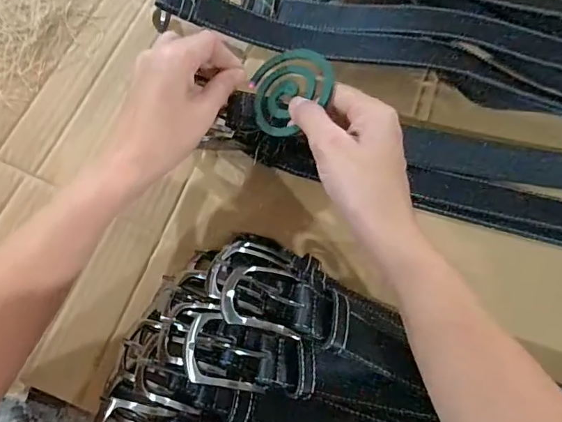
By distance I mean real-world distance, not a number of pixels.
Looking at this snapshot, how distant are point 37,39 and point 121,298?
10.10 inches

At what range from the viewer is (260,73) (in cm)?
36.8

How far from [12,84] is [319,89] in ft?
0.893

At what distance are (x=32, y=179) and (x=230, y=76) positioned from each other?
0.635 feet

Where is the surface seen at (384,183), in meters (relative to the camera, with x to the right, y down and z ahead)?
(0.062, -0.017, 0.294)

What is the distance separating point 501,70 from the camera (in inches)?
19.26

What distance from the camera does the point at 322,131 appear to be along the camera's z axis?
12.03 inches

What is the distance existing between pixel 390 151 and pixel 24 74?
325 mm

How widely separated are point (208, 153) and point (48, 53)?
179mm

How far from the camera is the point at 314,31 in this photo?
1.493 ft

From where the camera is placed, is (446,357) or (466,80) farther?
(466,80)

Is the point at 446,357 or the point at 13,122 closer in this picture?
the point at 446,357

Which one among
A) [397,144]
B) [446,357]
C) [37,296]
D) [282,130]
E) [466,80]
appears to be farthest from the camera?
[466,80]

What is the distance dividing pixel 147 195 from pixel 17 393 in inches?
7.56

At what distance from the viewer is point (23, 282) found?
24.3cm

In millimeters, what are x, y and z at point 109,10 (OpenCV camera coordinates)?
(-175, -204, 433)

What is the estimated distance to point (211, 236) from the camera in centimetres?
38.9

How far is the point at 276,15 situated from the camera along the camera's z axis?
0.454m

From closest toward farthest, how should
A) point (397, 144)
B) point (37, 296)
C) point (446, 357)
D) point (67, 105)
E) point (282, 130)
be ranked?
point (37, 296)
point (446, 357)
point (397, 144)
point (282, 130)
point (67, 105)

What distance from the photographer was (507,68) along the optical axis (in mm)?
488

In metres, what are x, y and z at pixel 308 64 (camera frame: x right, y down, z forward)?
(0.018, -0.113, 0.353)

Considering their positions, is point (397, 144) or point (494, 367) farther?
point (397, 144)

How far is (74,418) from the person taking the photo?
1.030ft
